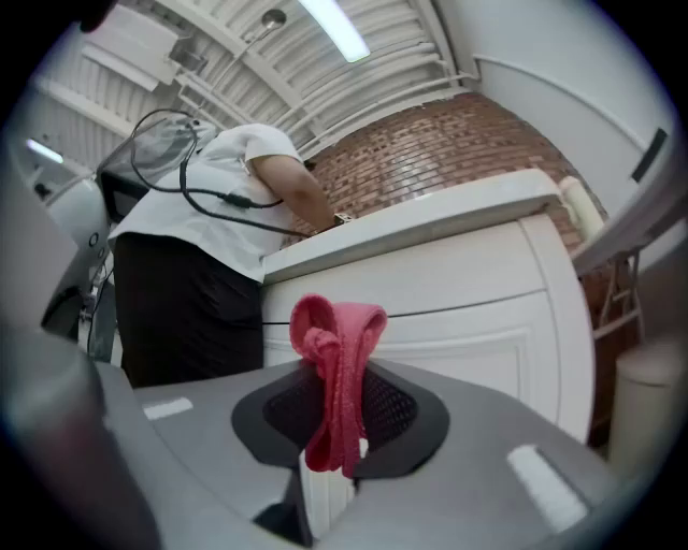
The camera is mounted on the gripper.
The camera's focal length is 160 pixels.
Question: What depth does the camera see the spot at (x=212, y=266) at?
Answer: Estimated at 21.2cm.

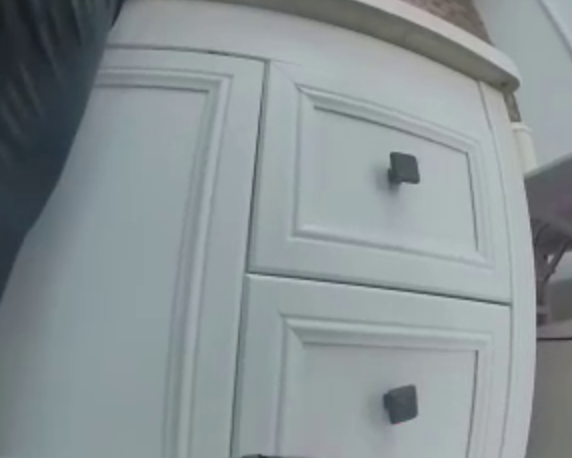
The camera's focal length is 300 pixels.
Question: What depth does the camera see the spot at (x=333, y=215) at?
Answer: Estimated at 26.6cm.

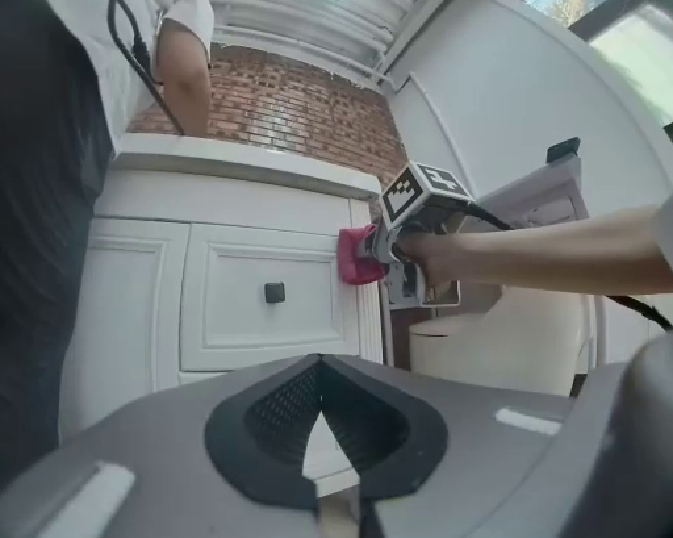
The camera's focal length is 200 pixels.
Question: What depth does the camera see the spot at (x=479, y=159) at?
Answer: Estimated at 95.1cm.

